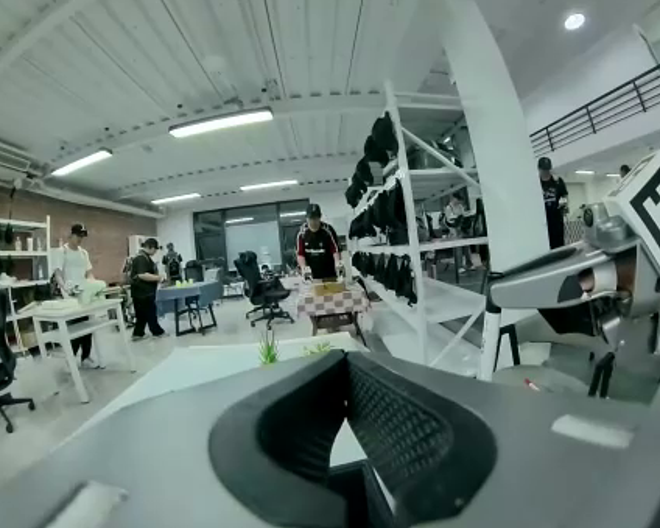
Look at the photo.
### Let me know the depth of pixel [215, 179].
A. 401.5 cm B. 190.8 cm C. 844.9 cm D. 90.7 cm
A. 401.5 cm

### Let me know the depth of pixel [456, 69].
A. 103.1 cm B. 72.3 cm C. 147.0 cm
A. 103.1 cm

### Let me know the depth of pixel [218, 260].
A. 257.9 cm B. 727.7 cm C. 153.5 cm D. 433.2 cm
D. 433.2 cm

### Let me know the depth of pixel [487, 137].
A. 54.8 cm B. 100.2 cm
B. 100.2 cm

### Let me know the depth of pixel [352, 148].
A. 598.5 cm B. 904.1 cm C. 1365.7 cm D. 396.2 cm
D. 396.2 cm

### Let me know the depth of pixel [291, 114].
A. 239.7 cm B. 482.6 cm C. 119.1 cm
A. 239.7 cm

